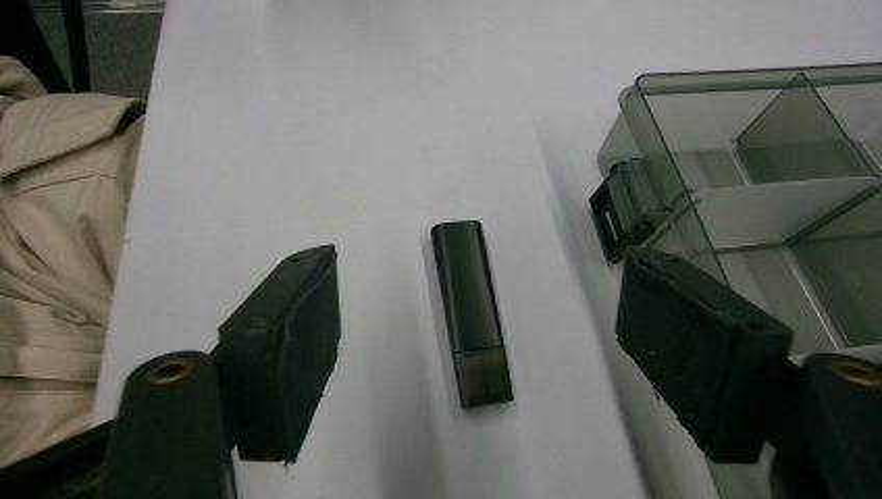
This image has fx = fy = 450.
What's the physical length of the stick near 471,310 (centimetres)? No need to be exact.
6

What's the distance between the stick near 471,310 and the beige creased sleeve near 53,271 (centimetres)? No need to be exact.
21

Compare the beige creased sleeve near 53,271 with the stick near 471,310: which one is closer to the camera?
stick

